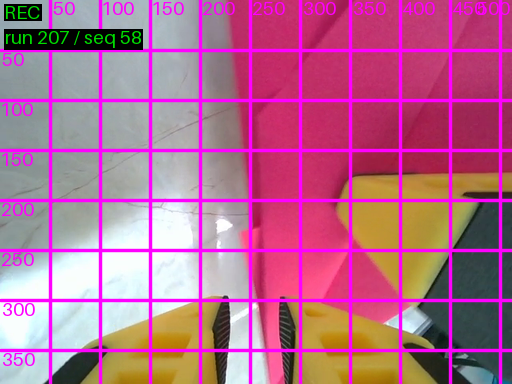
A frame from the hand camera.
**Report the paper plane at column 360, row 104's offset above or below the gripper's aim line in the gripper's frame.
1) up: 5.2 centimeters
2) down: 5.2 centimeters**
1

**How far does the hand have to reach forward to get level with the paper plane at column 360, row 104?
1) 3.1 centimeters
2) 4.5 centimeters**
2

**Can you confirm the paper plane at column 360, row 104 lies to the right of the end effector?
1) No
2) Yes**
2

